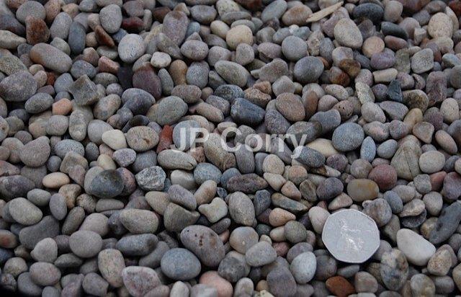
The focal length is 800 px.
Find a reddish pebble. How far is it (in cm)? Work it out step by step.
Position in the image: (384, 176)
Opposite edges: (372, 170), (396, 182)
Size in the image = √((396 - 372)² + (182 - 170)²) = 27 px
Real size ≈ 1.4 cm
Distance from the camera = focal length × real size / size in the image = 800 × 1.4 / 27 = 41.5 cm
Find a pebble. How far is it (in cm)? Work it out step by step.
Position in the image: (180, 264)
Opposite edges: (161, 260), (200, 269)
Size in the image = √((200 - 161)² + (269 - 260)²) = 40 px
Real size ≈ 1.8 cm
Distance from the camera = focal length × real size / size in the image = 800 × 1.8 / 40 = 36.0 cm
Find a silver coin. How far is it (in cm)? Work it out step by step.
Position in the image: (351, 236)
Opposite edges: (325, 223), (377, 248)
Size in the image = √((377 - 325)² + (248 - 223)²) = 58 px
Real size ≈ 2.8 cm
Distance from the camera = focal length × real size / size in the image = 800 × 2.8 / 58 = 38.6 cm
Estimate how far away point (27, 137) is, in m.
0.42
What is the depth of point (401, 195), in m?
0.40
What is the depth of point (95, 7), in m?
0.48
